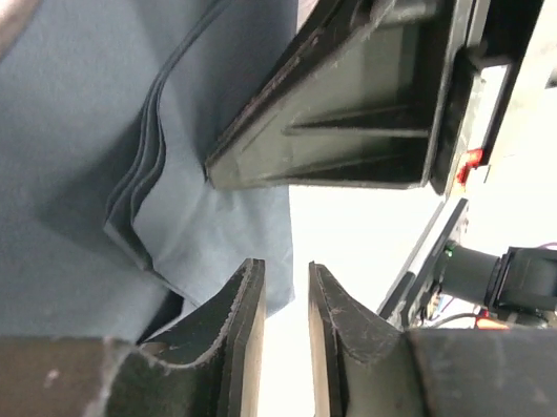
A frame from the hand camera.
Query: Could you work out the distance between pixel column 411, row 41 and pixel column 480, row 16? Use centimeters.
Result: The segment joining pixel column 411, row 41 and pixel column 480, row 16 has a length of 2.2 cm.
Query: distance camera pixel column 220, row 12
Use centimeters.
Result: Looking through the camera, pixel column 220, row 12 is about 15.2 cm away.
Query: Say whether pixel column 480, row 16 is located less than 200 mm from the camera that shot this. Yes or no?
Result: Yes.
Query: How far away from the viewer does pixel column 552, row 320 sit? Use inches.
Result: The distance from the camera to pixel column 552, row 320 is 15.1 in.
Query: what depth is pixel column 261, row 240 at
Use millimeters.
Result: Measured from the camera, pixel column 261, row 240 is 202 mm away.
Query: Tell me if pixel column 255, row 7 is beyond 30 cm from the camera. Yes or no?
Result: No.
